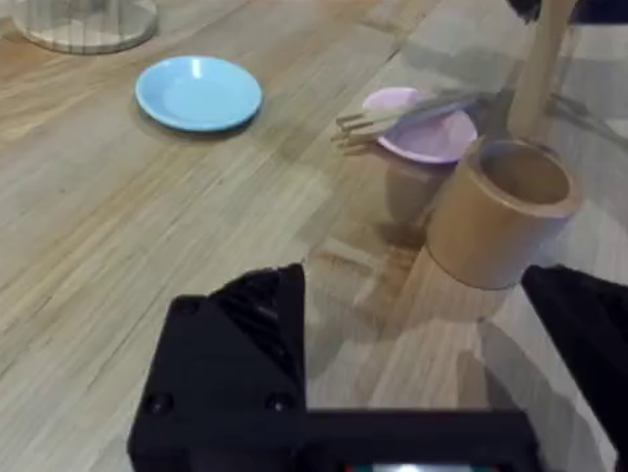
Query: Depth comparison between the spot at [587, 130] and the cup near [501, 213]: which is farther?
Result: The spot at [587, 130].
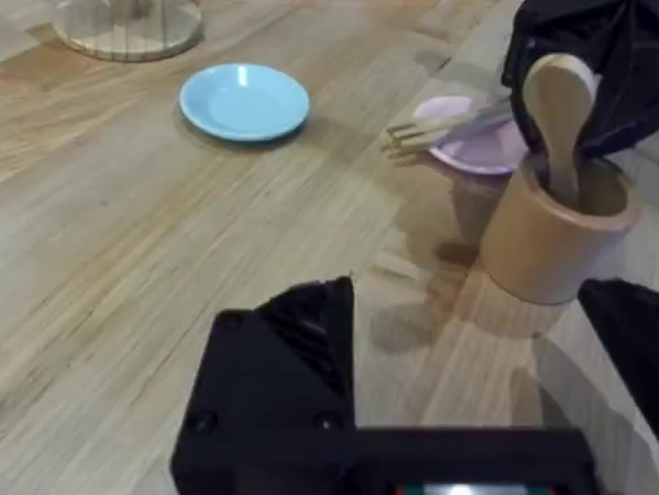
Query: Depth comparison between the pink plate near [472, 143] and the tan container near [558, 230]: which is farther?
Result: The pink plate.
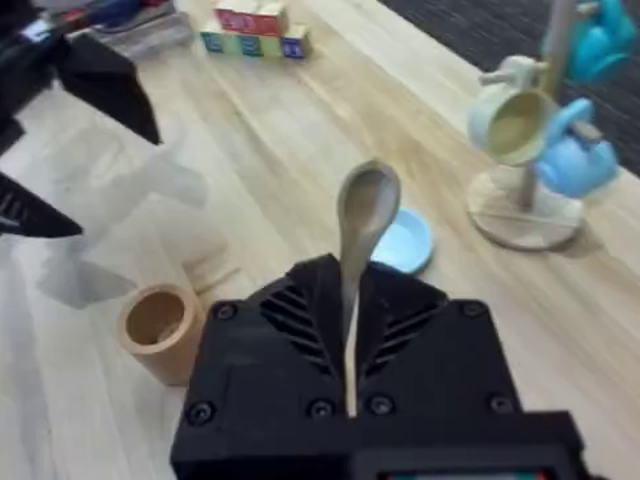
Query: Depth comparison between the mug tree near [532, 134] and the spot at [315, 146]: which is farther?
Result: The spot at [315, 146].
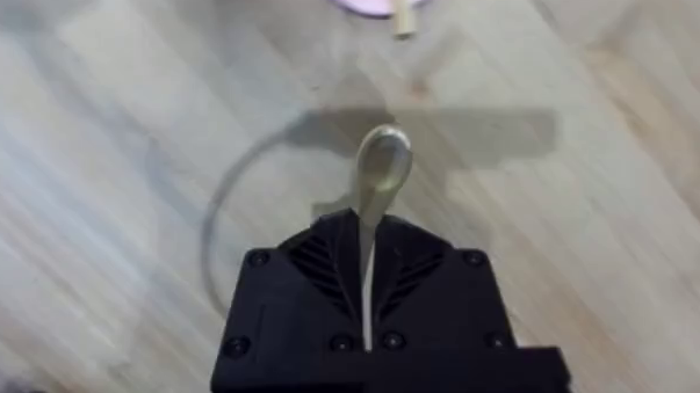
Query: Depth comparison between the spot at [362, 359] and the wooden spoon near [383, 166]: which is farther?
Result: The wooden spoon near [383, 166].
